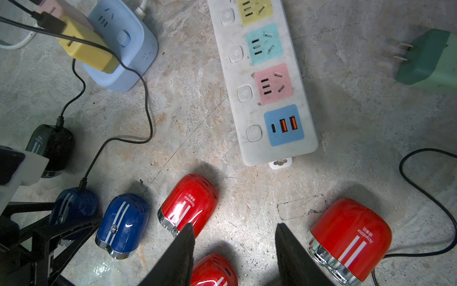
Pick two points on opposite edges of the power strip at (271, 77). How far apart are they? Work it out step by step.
True size ≈ 7.7 cm
Opposite edges: (226, 88), (299, 71)
Apparent size = √((299 − 226)² + (88 − 71)²) = 75 px
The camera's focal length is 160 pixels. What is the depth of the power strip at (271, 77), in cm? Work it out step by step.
Distance from the camera = focal length × true size / apparent size = 160 × 7.7 / 75 = 16.4 cm
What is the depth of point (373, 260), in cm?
14.7
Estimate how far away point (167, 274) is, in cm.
6.3
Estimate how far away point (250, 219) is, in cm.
19.9
